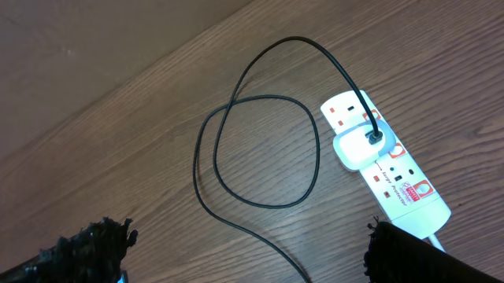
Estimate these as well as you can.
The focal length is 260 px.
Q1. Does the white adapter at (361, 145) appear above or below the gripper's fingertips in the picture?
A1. above

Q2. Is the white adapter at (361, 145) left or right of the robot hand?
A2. right

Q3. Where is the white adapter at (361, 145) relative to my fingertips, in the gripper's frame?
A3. right by 13.2 cm, down by 6.2 cm and forward by 20.4 cm

